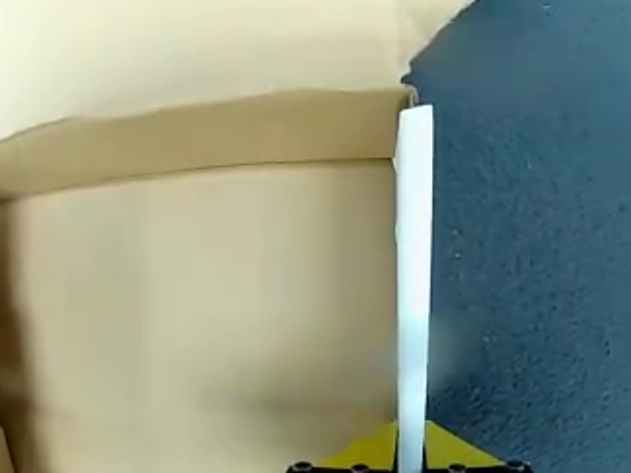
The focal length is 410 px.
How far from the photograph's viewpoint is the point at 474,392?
102mm

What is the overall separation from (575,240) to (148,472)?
0.161 meters

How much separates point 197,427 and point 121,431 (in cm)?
3.5

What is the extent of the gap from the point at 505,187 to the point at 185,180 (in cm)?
9.3

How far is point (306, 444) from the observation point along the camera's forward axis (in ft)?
0.374

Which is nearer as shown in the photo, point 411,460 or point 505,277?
point 411,460

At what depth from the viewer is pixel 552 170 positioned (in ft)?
0.326

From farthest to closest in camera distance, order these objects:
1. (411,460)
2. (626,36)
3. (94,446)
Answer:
(94,446) > (626,36) > (411,460)

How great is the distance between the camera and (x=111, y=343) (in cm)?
12.6

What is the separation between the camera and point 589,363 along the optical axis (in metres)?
0.095

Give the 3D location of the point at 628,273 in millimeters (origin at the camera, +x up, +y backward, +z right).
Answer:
(-9, -93, 90)

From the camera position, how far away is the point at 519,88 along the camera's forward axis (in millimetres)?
102

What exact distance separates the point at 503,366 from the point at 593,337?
0.095 ft

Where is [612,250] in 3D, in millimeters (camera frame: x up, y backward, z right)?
(-2, -95, 84)

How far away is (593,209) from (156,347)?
139 millimetres

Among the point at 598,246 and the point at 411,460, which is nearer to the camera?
the point at 411,460

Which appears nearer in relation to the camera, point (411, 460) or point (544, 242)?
point (411, 460)

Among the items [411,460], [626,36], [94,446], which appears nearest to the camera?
[411,460]

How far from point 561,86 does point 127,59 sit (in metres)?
0.135

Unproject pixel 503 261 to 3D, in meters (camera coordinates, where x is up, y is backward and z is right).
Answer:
(-0.006, -0.102, 0.050)

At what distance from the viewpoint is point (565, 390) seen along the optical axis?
9.6 cm

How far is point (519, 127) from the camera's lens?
4.00 inches

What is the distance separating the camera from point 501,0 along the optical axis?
4.07 inches
